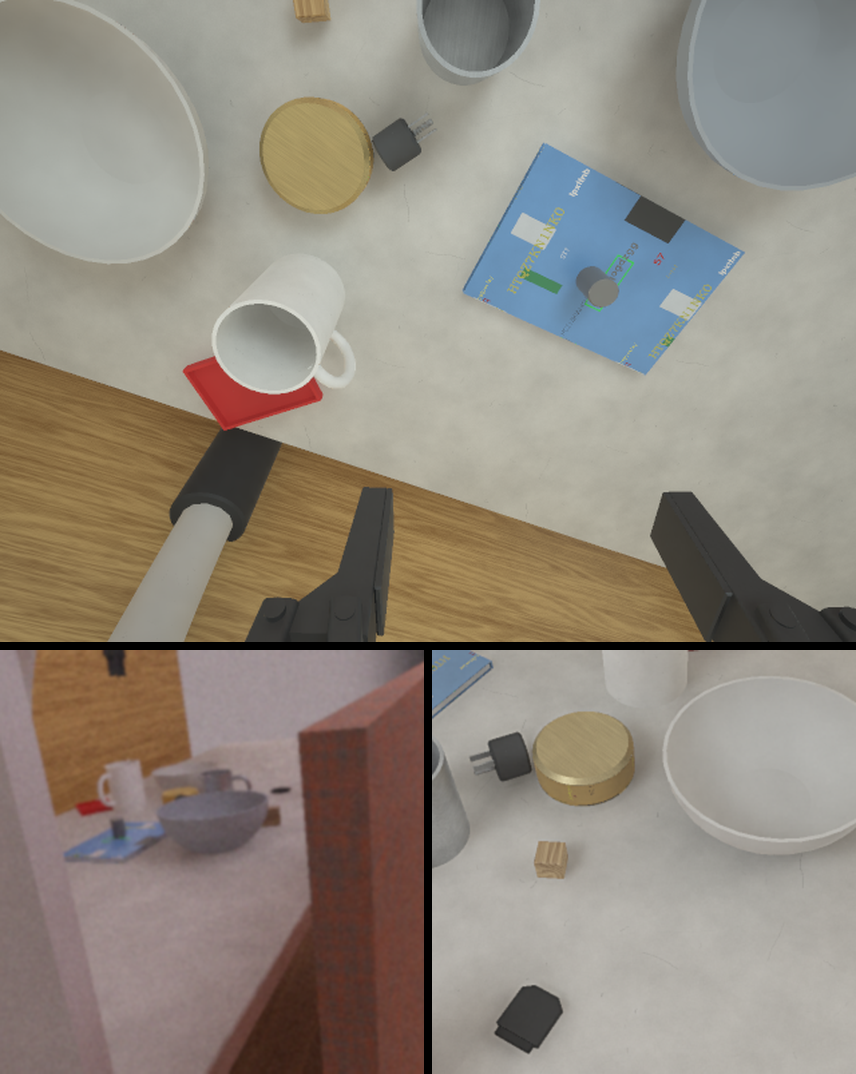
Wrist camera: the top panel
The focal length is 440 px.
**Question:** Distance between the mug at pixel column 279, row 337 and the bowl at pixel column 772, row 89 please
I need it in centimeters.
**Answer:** 45.6 cm

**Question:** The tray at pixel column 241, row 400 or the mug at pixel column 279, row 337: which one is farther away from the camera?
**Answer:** The tray

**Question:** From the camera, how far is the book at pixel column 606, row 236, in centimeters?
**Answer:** 38.8 cm

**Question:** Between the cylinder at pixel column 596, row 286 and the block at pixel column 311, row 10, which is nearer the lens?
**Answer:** The block

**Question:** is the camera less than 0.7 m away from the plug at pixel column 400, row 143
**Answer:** Yes

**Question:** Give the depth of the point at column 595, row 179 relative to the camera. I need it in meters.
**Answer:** 0.368 m

